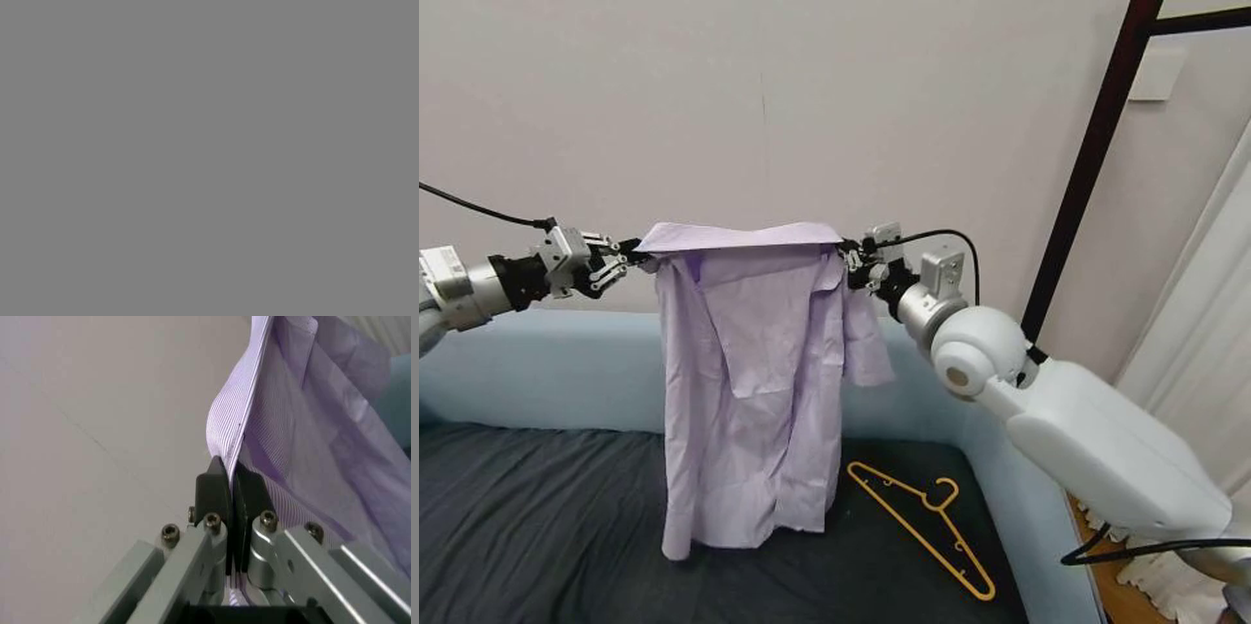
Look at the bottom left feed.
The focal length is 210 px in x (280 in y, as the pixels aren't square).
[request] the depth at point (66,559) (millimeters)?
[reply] 480 mm
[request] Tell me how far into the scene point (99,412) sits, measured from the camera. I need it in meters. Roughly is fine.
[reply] 0.55 m
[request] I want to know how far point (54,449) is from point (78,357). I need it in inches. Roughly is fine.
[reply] 8 in
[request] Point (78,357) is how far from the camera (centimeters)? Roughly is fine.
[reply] 54 cm
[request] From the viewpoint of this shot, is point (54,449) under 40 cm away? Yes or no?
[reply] no
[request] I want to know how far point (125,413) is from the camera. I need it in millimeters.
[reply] 583 mm
